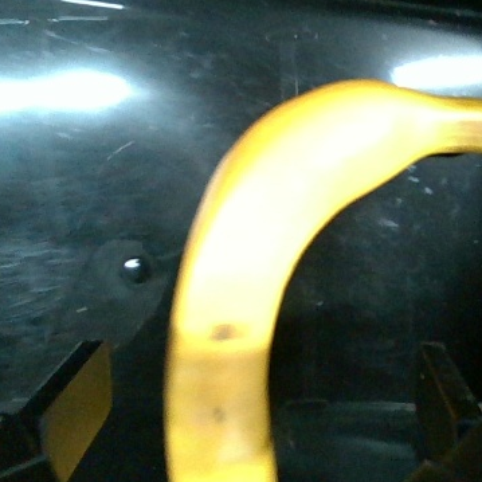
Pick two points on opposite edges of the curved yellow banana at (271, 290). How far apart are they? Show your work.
Actual size ≈ 13.2 cm
Edge pixels: (166, 446), (407, 90)
Apparent size = √((407 - 166)² + (446 - 90)²) = 430 px
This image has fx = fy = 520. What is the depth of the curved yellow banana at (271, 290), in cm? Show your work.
Depth = focal length × actual size / apparent size = 520 × 13.2 / 430 = 16.0 cm
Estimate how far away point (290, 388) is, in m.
0.195
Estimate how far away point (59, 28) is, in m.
0.183
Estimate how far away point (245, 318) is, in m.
0.153
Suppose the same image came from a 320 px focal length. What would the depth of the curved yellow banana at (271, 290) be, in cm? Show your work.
Depth = focal length × actual size / apparent size = 320 × 13.2 / 430 = 9.8 cm
